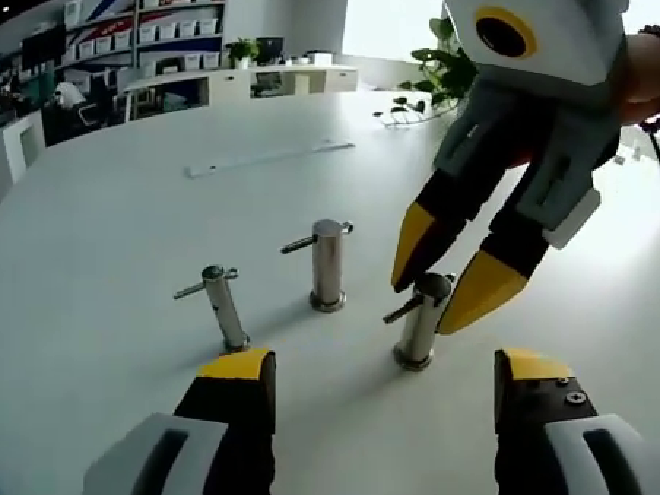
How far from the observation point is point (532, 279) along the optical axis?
243mm

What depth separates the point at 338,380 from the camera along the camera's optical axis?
175 mm

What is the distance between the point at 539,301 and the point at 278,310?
21.6cm

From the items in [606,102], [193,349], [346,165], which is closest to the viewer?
[606,102]

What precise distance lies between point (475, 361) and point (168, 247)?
0.280 meters

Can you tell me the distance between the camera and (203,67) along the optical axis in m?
4.146

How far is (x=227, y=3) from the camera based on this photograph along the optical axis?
12.275ft

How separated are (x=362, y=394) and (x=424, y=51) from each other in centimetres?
79.0

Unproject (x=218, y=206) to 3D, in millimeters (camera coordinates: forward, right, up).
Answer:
(341, -131, 45)

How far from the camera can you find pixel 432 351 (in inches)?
7.49

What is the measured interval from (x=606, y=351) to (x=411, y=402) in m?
0.172

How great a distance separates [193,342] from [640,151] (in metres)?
1.709

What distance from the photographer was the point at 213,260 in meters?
0.263

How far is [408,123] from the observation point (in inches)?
28.03

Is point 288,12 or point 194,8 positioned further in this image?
point 288,12

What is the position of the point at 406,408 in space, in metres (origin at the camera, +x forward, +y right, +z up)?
(0.158, 0.040, -0.094)

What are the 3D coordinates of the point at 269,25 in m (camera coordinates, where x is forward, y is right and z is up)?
(4.359, -1.238, 3.828)

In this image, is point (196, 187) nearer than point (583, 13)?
No

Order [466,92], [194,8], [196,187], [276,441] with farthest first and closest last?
[194,8] → [466,92] → [196,187] → [276,441]

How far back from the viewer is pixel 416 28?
2.641 m

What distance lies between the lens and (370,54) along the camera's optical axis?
338.6 centimetres

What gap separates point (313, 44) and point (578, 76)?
542.3 cm

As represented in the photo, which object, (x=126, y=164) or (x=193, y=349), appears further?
(x=126, y=164)
